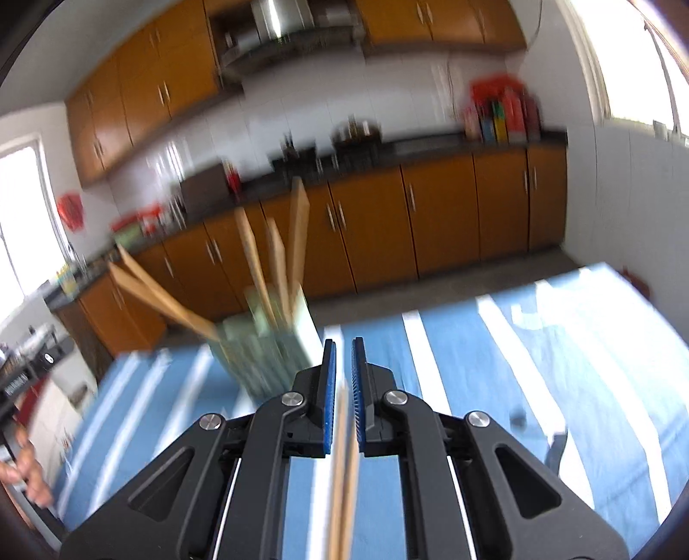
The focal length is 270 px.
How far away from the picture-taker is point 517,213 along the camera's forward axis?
4.347ft

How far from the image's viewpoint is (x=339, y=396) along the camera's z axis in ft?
1.093

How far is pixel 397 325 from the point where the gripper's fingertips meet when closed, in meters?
0.313

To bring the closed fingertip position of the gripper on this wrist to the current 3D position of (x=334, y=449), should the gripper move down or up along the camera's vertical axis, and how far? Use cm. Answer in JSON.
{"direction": "down", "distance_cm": 16.1}

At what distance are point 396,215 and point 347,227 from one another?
0.270 metres

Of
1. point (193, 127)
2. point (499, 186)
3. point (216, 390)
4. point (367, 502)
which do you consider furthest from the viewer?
point (193, 127)

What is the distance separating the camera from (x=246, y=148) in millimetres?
1675

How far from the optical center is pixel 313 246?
145.8 cm

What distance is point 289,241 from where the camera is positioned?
4.703ft

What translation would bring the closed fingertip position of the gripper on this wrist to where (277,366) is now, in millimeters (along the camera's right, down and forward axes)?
(-80, 67, 170)

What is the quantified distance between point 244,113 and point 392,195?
1250 mm

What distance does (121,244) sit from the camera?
1659 mm

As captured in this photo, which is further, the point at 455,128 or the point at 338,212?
the point at 455,128

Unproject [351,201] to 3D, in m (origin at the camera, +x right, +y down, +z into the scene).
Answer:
(0.038, -0.403, 1.330)

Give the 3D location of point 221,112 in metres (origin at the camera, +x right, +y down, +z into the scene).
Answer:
(-0.909, -1.237, 1.524)

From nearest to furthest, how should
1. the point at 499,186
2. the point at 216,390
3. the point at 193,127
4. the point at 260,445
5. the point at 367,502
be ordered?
the point at 260,445, the point at 367,502, the point at 216,390, the point at 499,186, the point at 193,127

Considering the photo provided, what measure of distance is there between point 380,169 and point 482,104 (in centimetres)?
103.2

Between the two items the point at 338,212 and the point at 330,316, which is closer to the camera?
the point at 338,212

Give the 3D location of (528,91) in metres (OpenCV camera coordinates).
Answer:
(1.311, -1.339, 1.177)

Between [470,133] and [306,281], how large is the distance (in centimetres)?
152.8

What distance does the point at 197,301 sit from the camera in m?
1.641

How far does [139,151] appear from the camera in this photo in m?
1.487

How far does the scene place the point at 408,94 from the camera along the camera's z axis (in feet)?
4.877

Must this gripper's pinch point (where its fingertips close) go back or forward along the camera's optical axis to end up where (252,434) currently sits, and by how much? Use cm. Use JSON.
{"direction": "back", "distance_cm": 6.8}

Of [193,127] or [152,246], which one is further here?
[193,127]

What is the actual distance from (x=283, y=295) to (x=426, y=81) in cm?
195.1

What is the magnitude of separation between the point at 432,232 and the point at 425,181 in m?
0.296
